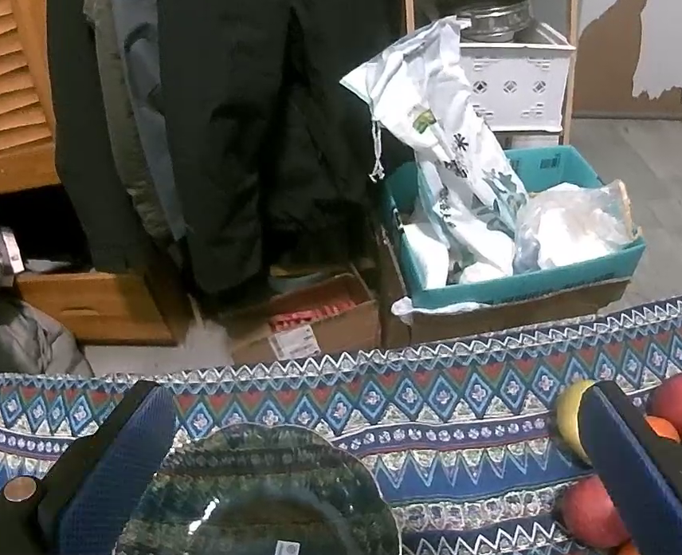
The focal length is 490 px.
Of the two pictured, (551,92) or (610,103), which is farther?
(610,103)

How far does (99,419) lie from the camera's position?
472 mm

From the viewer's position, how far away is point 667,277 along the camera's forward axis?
3.380ft

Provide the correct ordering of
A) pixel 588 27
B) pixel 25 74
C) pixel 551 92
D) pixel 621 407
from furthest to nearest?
pixel 588 27
pixel 551 92
pixel 25 74
pixel 621 407

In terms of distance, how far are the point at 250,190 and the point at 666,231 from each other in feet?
3.76

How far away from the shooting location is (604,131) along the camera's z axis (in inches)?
60.53

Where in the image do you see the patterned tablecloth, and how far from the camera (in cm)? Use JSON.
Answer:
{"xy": [456, 423], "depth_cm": 44.1}

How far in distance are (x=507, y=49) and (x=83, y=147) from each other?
26.06 inches

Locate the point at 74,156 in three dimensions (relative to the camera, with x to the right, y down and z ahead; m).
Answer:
(-0.378, -0.162, 0.600)

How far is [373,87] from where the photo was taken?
535mm

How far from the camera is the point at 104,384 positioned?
0.49 meters

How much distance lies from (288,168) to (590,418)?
0.64 meters

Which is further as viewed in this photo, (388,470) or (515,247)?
(515,247)

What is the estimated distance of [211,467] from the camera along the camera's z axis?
411 millimetres

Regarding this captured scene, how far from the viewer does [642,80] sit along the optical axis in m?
1.50

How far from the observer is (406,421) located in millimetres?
435

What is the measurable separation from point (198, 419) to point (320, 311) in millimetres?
447

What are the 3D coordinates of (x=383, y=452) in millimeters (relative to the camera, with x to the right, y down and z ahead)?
(36, 156, 416)
